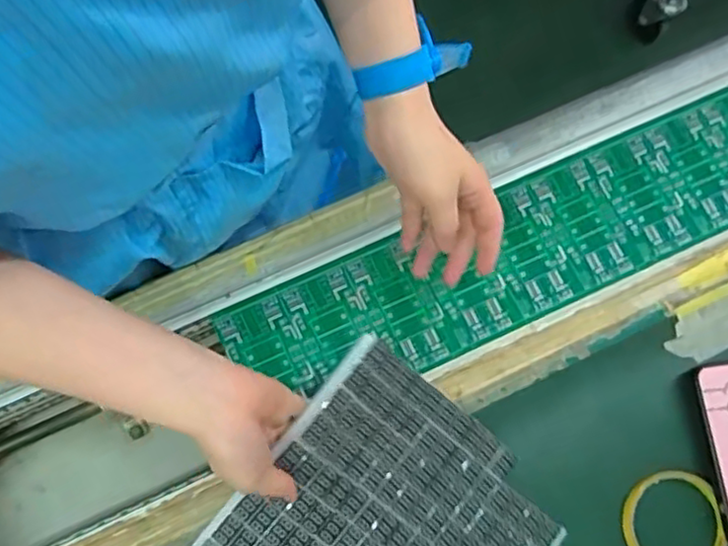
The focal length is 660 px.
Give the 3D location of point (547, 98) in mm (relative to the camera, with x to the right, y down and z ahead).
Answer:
(454, -425, 1678)

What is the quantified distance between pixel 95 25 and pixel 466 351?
39.9 cm

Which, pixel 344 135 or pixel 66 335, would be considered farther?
pixel 344 135

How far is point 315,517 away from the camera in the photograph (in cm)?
47.8

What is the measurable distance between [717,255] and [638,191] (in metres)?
0.090

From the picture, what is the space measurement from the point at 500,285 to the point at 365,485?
216mm

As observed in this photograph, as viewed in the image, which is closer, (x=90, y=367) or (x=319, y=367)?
(x=90, y=367)

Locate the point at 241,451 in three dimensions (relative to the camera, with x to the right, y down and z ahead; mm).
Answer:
(-79, 116, 415)

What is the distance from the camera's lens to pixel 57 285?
38.6cm

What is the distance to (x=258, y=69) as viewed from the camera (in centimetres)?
37.8

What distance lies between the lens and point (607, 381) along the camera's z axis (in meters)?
0.555

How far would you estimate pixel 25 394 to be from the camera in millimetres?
536

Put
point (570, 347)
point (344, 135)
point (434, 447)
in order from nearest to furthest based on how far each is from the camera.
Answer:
point (434, 447)
point (570, 347)
point (344, 135)

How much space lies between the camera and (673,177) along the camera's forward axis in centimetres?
62.4

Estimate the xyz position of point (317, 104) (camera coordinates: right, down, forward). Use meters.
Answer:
(-0.042, -0.149, 0.608)

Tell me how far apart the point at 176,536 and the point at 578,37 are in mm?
1516

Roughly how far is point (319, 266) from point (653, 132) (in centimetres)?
34.0

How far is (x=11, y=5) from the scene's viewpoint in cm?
22.5

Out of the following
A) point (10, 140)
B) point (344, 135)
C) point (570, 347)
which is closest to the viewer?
point (10, 140)

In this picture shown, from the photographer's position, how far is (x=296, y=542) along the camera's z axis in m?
0.475

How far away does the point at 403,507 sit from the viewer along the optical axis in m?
0.490

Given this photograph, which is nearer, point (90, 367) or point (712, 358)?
point (90, 367)

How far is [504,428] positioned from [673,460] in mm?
136
